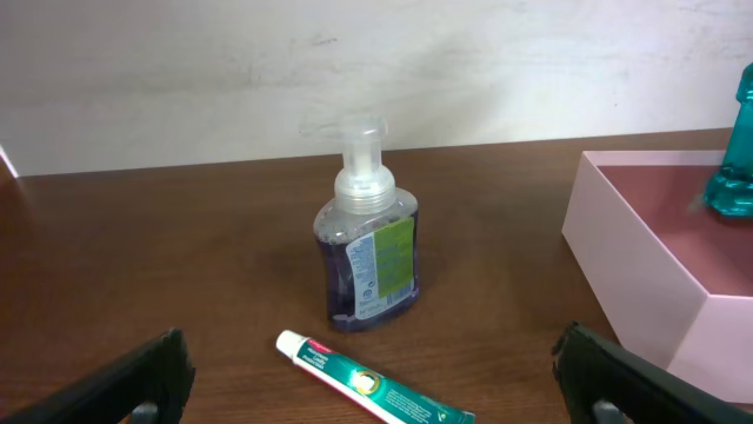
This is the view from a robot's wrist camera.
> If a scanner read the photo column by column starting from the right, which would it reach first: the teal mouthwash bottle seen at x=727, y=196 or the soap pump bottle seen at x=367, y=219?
The teal mouthwash bottle.
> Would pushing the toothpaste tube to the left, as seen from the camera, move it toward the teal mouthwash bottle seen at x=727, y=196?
No.
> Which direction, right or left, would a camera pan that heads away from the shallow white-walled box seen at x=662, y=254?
Left.
